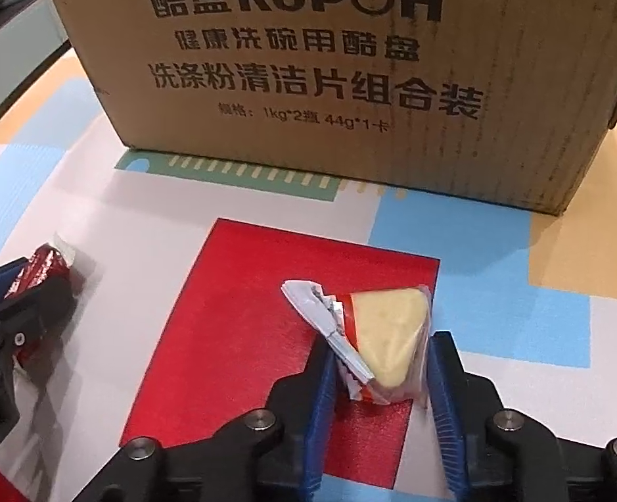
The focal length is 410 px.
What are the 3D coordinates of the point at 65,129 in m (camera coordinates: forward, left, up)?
(0.253, 0.186, 0.085)

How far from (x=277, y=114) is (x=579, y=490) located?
156 millimetres

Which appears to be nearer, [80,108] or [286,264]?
[286,264]

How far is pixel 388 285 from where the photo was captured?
0.481 feet

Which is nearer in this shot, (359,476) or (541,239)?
(359,476)

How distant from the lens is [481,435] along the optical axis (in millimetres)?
73

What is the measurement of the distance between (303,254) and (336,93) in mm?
63

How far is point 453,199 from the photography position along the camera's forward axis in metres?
0.163

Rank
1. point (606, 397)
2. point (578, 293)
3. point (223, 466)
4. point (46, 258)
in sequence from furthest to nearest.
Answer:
point (46, 258) → point (578, 293) → point (606, 397) → point (223, 466)

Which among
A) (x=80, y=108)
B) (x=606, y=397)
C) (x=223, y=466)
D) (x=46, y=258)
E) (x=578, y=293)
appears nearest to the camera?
(x=223, y=466)

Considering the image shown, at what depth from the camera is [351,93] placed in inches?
5.23

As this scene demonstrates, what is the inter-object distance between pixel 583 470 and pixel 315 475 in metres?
0.057

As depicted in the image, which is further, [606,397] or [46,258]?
[46,258]

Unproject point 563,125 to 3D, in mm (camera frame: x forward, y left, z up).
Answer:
(109, -82, 41)

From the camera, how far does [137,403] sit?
5.37 inches

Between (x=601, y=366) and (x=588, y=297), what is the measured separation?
1.14 inches

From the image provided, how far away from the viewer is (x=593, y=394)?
108 millimetres

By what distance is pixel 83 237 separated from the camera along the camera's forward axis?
18.8 cm

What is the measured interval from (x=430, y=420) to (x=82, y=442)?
0.434 ft

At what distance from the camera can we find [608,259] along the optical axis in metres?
0.134

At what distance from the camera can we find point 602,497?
0.179 feet

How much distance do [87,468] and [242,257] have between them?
4.30 inches

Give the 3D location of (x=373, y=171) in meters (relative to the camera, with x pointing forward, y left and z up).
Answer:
(0.165, -0.027, 0.033)
